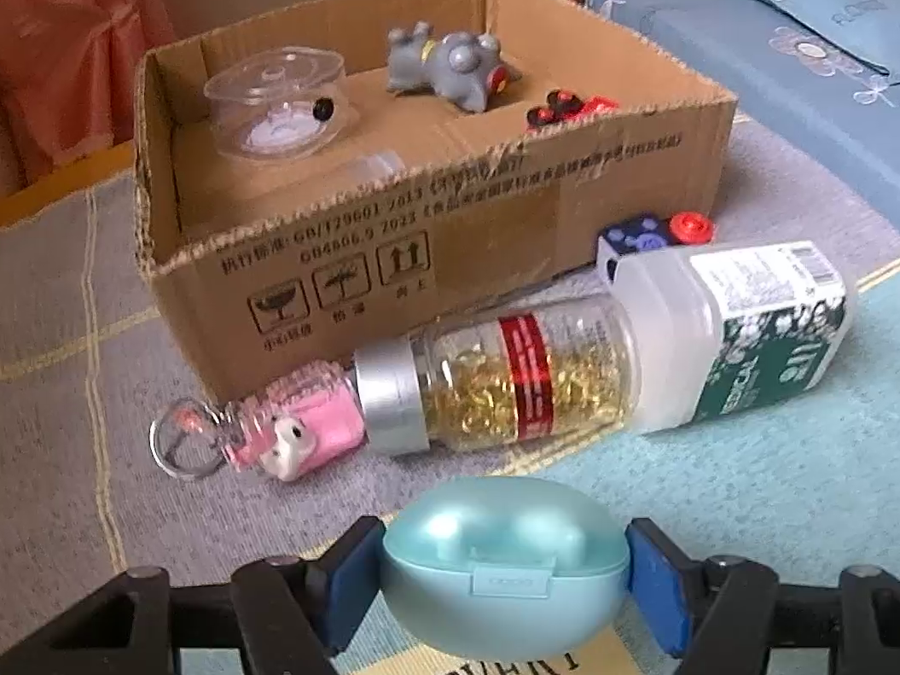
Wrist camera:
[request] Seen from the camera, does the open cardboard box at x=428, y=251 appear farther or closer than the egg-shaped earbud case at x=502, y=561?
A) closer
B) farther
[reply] B
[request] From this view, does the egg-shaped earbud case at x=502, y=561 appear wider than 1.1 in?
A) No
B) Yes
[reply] B
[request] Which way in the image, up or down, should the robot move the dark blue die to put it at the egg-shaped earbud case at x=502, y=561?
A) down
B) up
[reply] A
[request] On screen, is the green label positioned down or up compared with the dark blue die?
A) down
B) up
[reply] A
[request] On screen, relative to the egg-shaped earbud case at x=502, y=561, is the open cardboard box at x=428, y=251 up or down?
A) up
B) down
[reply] A
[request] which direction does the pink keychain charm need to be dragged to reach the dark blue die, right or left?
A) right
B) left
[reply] A
